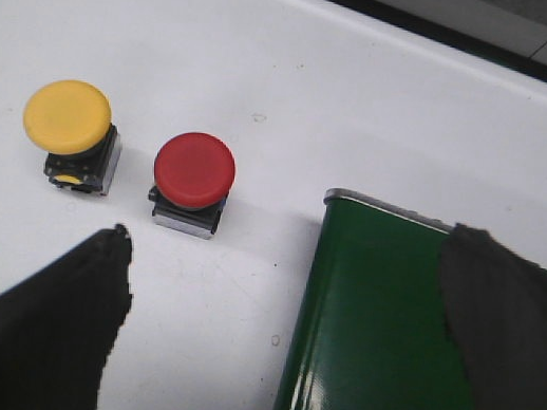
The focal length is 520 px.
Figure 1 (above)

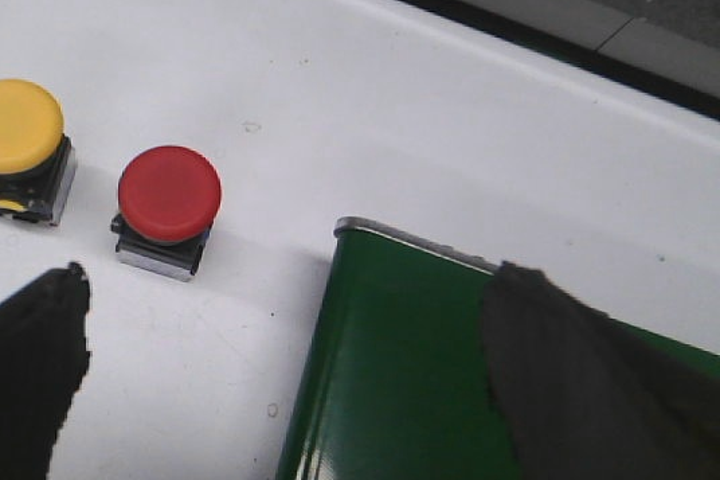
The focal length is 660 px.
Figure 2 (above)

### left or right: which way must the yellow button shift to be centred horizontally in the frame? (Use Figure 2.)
right

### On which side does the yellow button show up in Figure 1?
left

